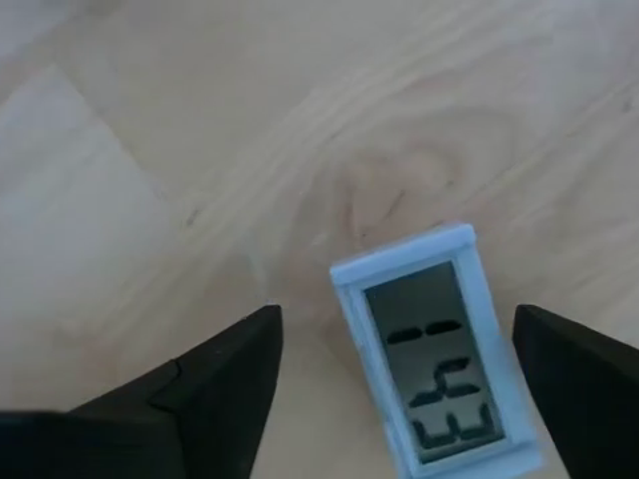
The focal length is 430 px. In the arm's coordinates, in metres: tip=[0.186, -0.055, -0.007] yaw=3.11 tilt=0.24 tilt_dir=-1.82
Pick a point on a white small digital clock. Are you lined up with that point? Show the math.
White small digital clock: at (410, 286)
Spot straight below the gripper: (396, 319)
Gap right in the picture ≈ 0.003 m
Gap up in the picture ≈ 0.009 m
Picture right, in the arm's axes = (cos(yaw), sin(yaw)) = (cos(3.11), sin(3.11)) = (-1.000, 0.032)
Picture up, in the arm's axes = (-sin(yaw), cos(yaw)) = (-0.032, -1.000)
Move = gap right * picture right + gap up * picture up = 0.003 * (-1.000, 0.032) + 0.009 * (-0.032, -1.000) = (-0.003, -0.009) m
Goal = tip + move = (0.186, -0.055) + (-0.003, -0.009) = (0.183, -0.064) m
Distance to move = sqrt((-0.003)^2 + (-0.009)^2) = 0.009 m
Lined up (within 0.02 m)? 0.009 < 0.02, so yes
